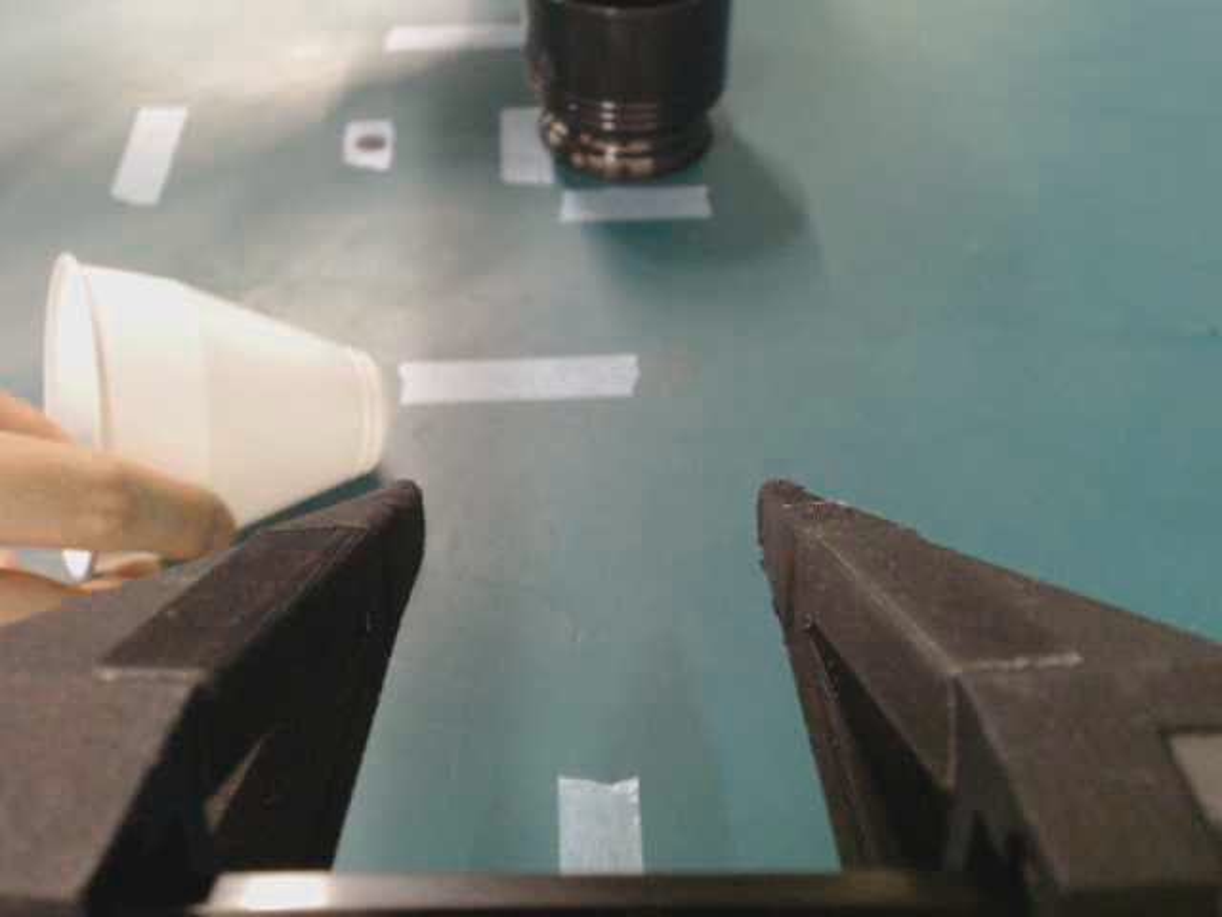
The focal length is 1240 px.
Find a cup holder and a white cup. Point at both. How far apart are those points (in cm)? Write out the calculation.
Cup holder: at (625, 77), depth ≈ 40.6 cm
White cup: at (210, 402), depth ≈ 28.0 cm
Difference across the image ≈ 14.9 cm
Depth difference = 40.6 - 28.0 = 12.6 cm
Total distance = √(difference across the image² + depth difference²) = √(14.9² + 12.6²) = 19.5 cm
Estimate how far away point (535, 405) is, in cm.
36.4
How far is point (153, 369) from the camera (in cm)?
27.0
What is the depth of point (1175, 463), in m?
0.35
